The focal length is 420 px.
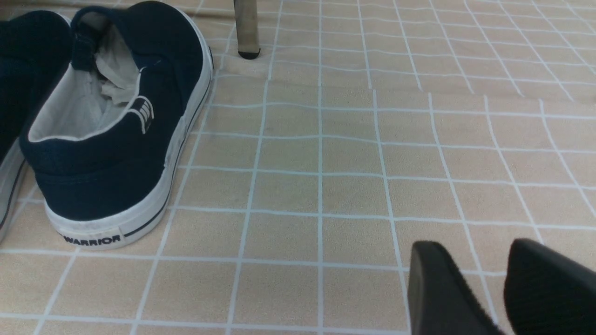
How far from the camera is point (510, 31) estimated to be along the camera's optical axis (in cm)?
53.3

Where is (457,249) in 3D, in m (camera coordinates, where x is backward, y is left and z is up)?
(-0.280, -0.100, -0.049)

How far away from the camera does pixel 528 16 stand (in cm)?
57.1

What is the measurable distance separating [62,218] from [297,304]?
0.144 m

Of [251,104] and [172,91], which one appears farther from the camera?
[251,104]

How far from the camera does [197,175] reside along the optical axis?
0.317 m

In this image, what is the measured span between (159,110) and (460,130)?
24.9 centimetres

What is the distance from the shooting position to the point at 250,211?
294 mm

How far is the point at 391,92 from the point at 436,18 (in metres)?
0.207

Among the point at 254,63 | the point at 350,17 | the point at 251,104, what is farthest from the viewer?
the point at 350,17

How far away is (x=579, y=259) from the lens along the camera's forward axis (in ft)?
0.917

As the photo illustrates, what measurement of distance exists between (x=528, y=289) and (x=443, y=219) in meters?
0.205

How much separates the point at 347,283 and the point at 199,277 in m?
0.089

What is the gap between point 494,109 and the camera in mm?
396

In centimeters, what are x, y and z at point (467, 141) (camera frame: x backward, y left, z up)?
(-36.2, -13.7, 2.9)

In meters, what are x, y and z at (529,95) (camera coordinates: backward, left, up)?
(-0.429, -0.225, 0.081)

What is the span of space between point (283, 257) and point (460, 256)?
115mm

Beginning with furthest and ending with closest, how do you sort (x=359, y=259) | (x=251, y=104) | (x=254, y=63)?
(x=254, y=63) → (x=251, y=104) → (x=359, y=259)

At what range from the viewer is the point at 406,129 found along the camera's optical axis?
0.370 m

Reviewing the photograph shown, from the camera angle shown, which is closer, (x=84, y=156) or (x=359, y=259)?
(x=84, y=156)

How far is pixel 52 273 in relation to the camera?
0.251 metres

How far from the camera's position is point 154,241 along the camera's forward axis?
10.70 inches

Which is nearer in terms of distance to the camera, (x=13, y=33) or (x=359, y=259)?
(x=359, y=259)
